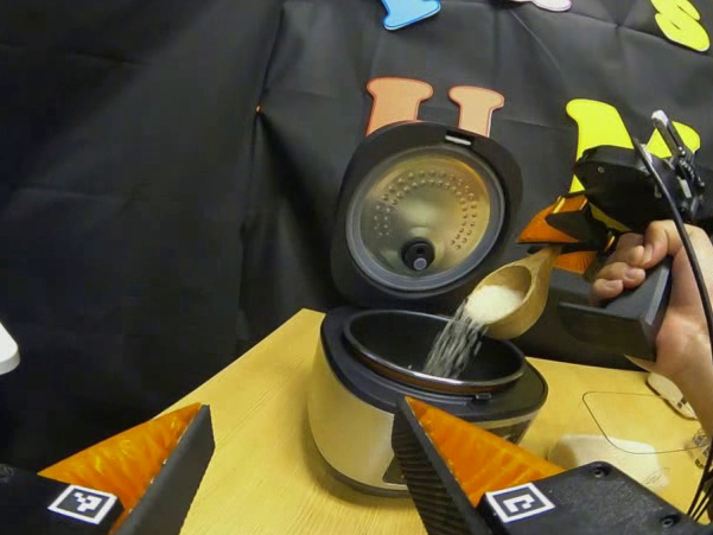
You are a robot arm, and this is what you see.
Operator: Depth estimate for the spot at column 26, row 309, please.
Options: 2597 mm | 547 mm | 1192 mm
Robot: 547 mm
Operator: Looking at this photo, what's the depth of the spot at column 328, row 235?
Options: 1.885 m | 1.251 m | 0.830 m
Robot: 0.830 m
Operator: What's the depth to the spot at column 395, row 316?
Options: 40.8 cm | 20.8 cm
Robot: 40.8 cm
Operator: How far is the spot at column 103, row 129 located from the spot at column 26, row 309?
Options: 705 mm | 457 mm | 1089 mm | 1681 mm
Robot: 457 mm
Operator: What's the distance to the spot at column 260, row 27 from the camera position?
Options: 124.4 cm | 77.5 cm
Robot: 77.5 cm
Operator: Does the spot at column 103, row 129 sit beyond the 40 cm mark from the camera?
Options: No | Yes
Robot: Yes
